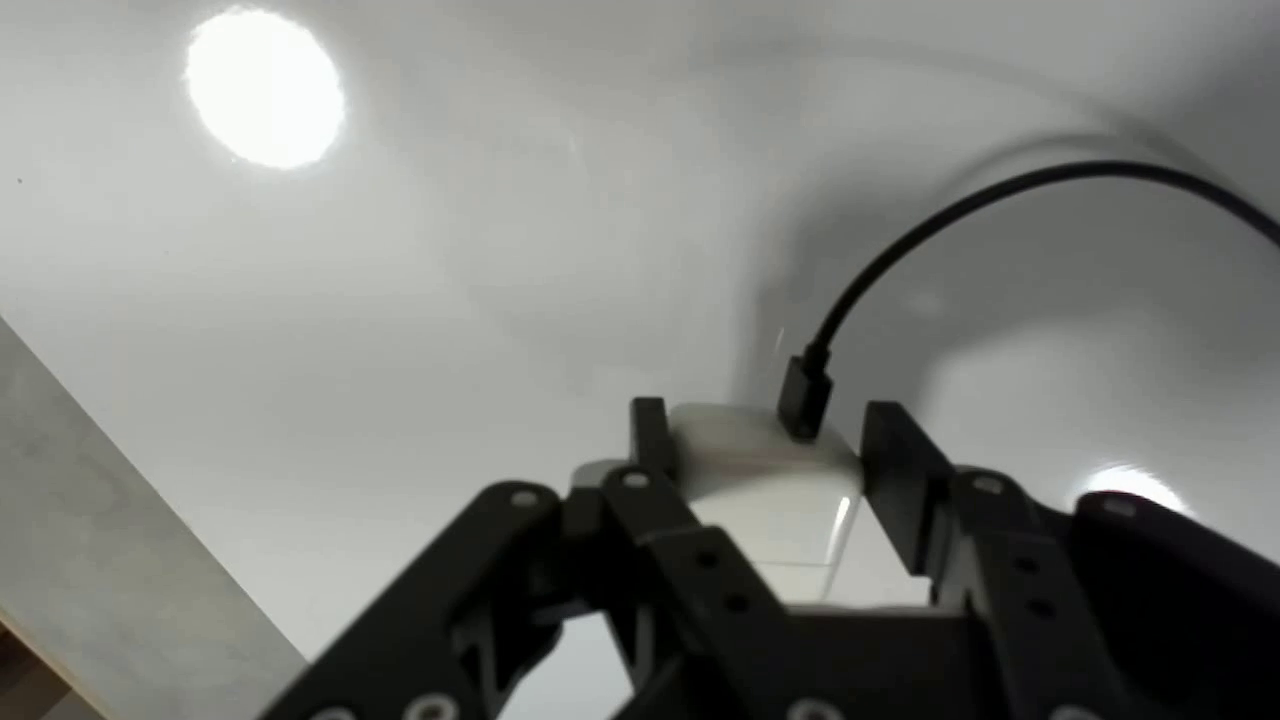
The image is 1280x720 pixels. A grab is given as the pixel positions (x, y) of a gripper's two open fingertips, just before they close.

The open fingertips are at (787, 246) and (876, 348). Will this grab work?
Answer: Yes

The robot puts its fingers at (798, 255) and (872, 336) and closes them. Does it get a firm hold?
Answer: Yes

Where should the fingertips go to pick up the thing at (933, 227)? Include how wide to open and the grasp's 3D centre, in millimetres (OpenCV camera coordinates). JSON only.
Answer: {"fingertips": [[845, 239], [895, 299]], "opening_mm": 24, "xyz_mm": [62, -25, 200]}

